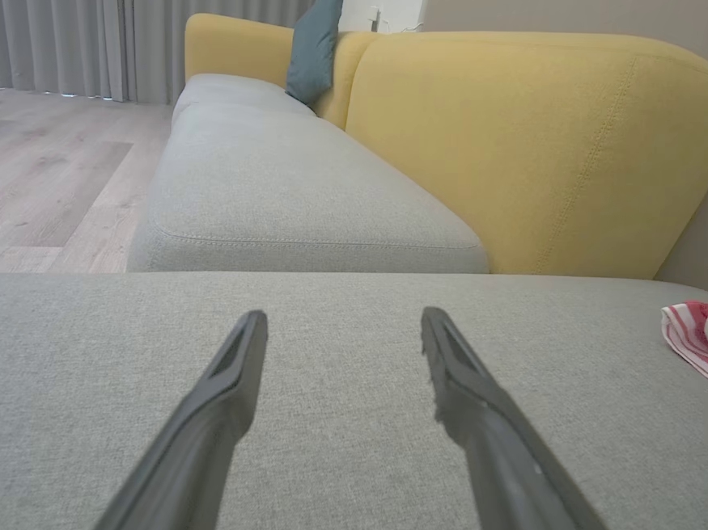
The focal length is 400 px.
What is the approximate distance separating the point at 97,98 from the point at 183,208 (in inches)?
125.59

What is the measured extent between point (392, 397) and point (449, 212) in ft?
1.903

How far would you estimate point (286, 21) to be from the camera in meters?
3.229

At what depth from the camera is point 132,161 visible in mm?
1790

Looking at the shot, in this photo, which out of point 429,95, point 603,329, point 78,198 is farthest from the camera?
point 78,198

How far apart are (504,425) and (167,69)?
3736 millimetres

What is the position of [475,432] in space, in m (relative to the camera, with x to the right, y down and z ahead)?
(0.023, 0.031, 0.072)

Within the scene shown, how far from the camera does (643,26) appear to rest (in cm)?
80.8

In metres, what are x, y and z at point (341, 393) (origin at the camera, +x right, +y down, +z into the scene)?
(-0.007, 0.079, 0.240)

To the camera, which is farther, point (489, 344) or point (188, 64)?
point (188, 64)

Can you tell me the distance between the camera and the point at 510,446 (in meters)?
0.063

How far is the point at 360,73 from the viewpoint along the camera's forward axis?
1.420m

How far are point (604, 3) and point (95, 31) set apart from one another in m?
3.309

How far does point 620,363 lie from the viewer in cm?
32.1

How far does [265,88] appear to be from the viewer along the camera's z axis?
200.8cm

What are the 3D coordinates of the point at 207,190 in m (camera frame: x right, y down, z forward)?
(-0.220, -0.112, 0.592)

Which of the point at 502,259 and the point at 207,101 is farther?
the point at 207,101

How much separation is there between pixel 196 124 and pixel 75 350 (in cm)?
91.6

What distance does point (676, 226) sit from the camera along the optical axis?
681 mm

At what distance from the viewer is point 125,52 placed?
2.954 meters

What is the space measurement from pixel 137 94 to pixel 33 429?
3613 mm

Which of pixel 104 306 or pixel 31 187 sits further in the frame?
pixel 31 187

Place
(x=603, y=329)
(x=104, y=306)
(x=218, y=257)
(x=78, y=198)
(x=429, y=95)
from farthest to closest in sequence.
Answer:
(x=78, y=198)
(x=429, y=95)
(x=218, y=257)
(x=603, y=329)
(x=104, y=306)
